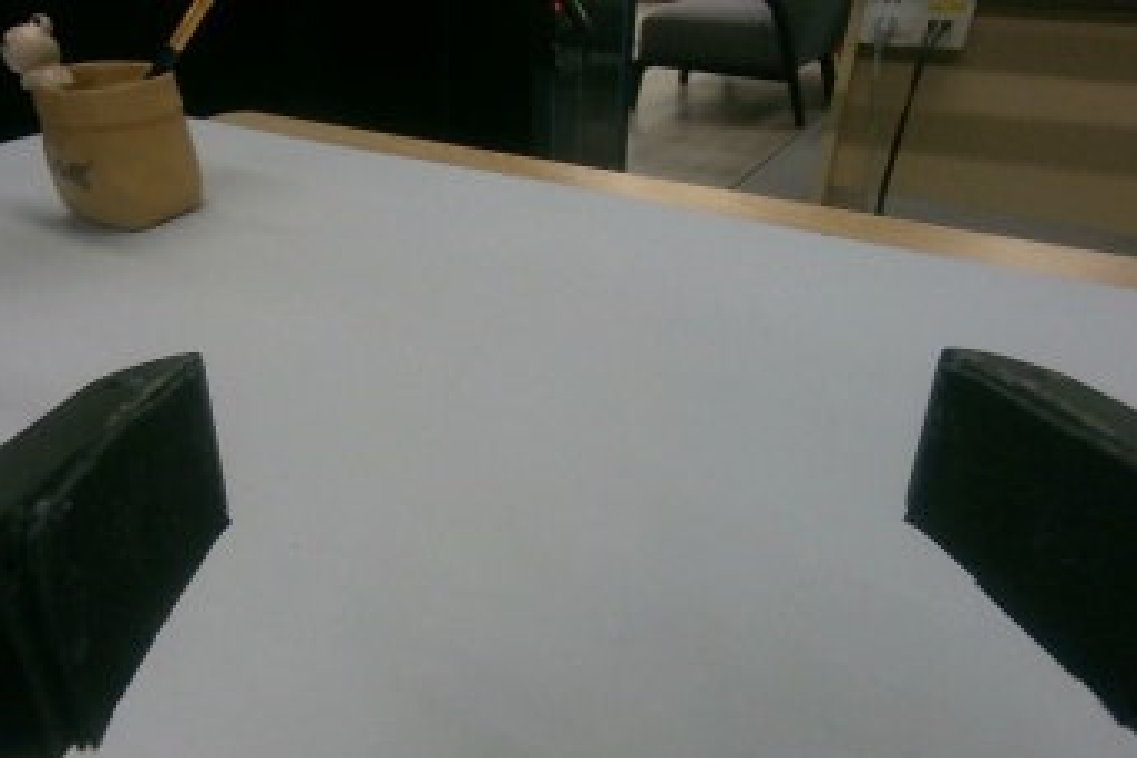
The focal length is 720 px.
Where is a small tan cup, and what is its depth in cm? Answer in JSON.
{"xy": [121, 157], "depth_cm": 39.0}
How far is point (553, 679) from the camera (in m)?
0.170
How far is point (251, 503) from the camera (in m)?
0.224
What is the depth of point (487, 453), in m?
0.241
